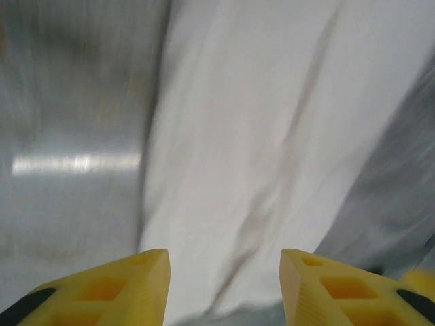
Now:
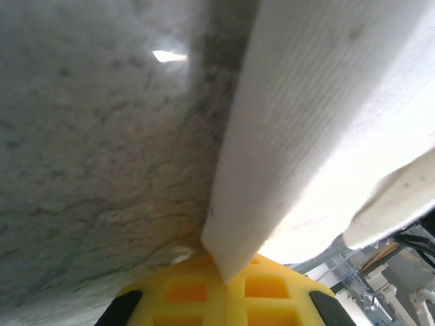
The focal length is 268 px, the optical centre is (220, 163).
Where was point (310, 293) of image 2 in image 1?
on the gripper
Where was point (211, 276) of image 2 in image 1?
on the gripper
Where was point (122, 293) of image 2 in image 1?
on the gripper
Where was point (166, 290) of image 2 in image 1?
on the gripper
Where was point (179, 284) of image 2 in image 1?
on the gripper
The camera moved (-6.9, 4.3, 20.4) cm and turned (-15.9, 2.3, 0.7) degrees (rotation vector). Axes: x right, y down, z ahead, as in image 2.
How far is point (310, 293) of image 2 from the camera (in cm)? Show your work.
In image 1: it moves with the camera, so can't triangulate
Estimated depth ≈ 6.2 cm
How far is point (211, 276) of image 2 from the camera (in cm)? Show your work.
In image 1: it moves with the camera, so can't triangulate
Estimated depth ≈ 7.0 cm
